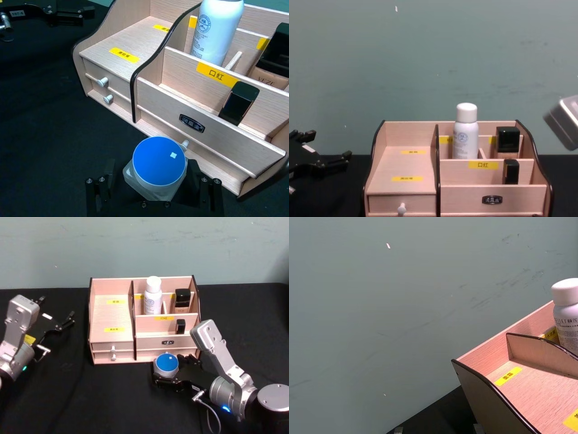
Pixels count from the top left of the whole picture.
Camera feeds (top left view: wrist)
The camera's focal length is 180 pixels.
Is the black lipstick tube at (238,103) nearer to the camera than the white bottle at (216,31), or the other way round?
black lipstick tube
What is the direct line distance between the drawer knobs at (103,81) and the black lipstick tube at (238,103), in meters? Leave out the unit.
0.173
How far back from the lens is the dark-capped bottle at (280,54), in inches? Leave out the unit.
6.9
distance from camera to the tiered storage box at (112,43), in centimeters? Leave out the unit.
27.5
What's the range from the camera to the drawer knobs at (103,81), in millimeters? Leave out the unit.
250
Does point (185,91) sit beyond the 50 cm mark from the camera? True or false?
False.
